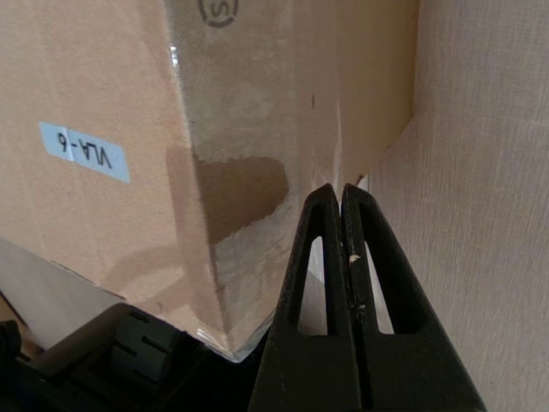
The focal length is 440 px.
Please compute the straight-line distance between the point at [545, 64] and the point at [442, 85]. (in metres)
0.045
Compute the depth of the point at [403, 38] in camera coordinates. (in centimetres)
19.4
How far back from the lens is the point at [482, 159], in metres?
0.220
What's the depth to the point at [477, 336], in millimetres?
286
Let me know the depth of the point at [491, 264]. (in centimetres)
25.0
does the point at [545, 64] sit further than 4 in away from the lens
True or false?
true
